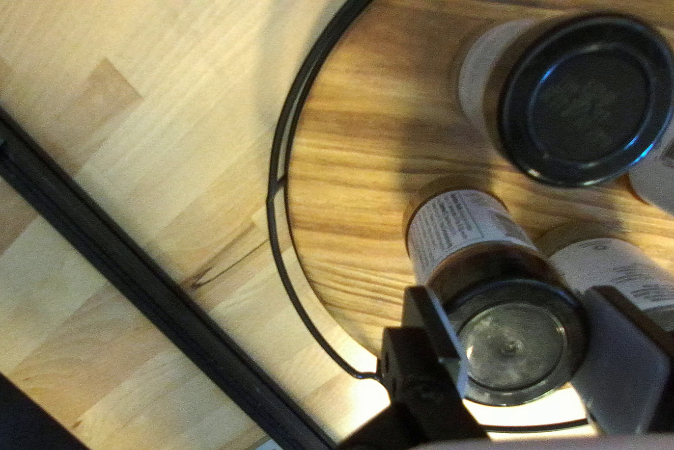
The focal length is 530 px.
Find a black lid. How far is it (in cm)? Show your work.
Location: (587, 106)
Opposite edges: (518, 58), (656, 140)
Size in the image = sqrt((656 - 518)**2 + (140 - 58)**2) = 161 px
Physical size ~ 4.3 cm
Distance = focal length * physical size / size in the image = 530 * 4.3 / 161 = 14.2 cm
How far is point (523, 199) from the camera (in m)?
0.257
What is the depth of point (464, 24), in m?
0.230
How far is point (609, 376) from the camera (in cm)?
14.0
